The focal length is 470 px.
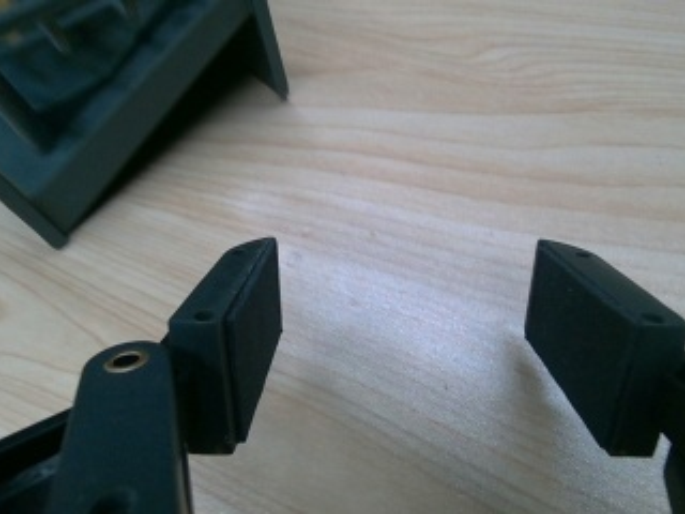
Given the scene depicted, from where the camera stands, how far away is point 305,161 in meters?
0.156

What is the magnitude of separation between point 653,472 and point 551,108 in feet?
0.370

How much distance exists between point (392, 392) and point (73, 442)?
0.241ft

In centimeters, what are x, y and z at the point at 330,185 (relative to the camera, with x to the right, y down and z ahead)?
(-0.4, -2.3, 14.8)

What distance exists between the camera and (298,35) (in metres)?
0.196

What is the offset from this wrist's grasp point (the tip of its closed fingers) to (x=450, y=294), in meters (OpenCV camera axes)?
(0.014, 0.004, 0.011)

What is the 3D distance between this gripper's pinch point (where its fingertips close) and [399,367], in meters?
0.021

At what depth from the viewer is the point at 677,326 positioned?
0.064m

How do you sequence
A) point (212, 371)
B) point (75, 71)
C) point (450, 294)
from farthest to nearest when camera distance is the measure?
point (75, 71) → point (450, 294) → point (212, 371)

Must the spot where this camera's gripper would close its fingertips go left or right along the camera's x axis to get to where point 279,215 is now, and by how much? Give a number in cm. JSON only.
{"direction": "left", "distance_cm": 3.4}

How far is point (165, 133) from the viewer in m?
0.173

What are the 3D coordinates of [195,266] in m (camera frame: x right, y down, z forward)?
(-0.043, 0.003, 0.139)

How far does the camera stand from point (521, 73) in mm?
164

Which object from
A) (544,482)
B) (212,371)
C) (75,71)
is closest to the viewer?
(212,371)

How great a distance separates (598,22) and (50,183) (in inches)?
7.86

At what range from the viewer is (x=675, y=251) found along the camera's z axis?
120 millimetres

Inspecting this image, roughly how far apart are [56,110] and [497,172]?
5.30 inches

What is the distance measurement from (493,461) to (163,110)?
13.5cm

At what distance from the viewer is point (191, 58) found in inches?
5.61

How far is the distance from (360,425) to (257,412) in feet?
0.083

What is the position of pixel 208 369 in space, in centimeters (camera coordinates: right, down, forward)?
(-2.0, 1.7, 7.0)

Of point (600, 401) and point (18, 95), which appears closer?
point (600, 401)

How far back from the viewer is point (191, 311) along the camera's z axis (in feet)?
0.238

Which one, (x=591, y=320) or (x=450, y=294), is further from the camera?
(x=450, y=294)

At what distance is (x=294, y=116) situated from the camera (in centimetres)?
16.8

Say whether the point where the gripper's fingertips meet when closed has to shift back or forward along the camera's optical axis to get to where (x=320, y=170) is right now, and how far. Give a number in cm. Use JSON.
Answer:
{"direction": "forward", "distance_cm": 4.1}

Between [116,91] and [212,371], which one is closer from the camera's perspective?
[212,371]
